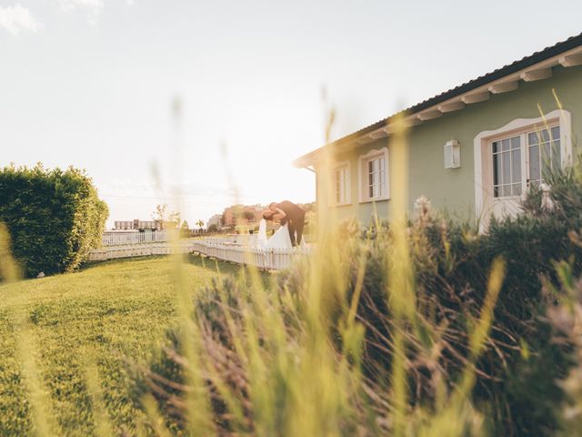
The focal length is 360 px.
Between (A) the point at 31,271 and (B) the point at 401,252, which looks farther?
(A) the point at 31,271

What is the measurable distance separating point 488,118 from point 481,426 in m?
7.55

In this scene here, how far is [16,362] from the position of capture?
421 centimetres

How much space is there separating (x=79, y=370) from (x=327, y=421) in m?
4.07

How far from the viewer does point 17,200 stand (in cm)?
1259

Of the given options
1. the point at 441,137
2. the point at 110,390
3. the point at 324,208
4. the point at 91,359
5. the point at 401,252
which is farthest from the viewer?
the point at 441,137

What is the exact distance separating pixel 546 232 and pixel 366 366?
1.18m

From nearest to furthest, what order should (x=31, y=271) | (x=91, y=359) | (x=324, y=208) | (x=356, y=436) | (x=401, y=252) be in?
1. (x=356, y=436)
2. (x=324, y=208)
3. (x=401, y=252)
4. (x=91, y=359)
5. (x=31, y=271)

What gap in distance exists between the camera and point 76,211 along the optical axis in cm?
1379

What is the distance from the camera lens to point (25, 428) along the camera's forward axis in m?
2.90

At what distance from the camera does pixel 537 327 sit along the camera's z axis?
1.46 metres

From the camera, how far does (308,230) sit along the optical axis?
1.84 metres

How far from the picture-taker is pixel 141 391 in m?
1.55

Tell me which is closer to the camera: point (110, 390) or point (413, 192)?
point (110, 390)

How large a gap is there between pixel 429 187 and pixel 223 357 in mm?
8310

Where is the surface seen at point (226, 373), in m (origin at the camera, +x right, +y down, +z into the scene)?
(-0.23, 0.56, 1.28)

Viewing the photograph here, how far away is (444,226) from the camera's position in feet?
5.80

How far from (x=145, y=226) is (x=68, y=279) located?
37046 millimetres

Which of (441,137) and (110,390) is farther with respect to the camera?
(441,137)

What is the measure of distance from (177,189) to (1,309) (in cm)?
826

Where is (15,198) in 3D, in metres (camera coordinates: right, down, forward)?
(-9.81, -0.73, 12.76)

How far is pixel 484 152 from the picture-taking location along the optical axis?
746cm

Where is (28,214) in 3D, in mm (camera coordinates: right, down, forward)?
(-9357, -146, 12766)
